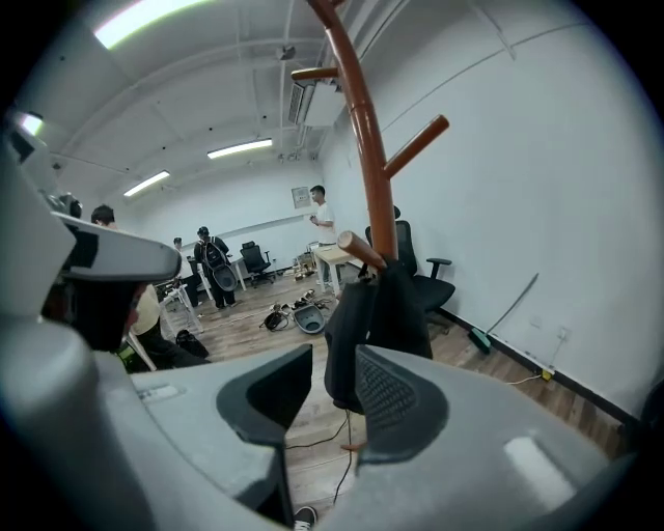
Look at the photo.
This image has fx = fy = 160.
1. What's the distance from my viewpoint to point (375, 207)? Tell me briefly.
Somewhere near 0.17 meters.
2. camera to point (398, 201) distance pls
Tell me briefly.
Somewhere near 1.76 meters.
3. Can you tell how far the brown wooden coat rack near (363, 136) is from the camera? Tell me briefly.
Depth: 0.15 meters.
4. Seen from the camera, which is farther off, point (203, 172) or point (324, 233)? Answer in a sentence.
Point (203, 172) lies farther out.
